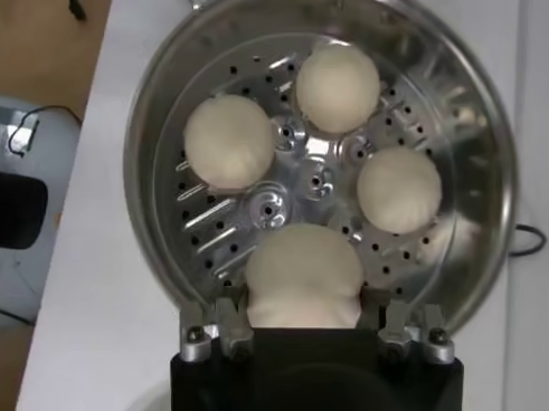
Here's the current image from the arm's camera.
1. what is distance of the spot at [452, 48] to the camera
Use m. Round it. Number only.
0.29
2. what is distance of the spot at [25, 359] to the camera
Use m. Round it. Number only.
1.08
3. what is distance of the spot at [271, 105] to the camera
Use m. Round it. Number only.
0.34
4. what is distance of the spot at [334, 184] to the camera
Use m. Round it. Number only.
0.33
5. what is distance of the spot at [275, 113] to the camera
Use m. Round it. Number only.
0.33
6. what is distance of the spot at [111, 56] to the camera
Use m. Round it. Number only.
0.47
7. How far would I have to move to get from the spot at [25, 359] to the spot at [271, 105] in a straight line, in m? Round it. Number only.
1.17
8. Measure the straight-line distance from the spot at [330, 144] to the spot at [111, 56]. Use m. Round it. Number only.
0.32
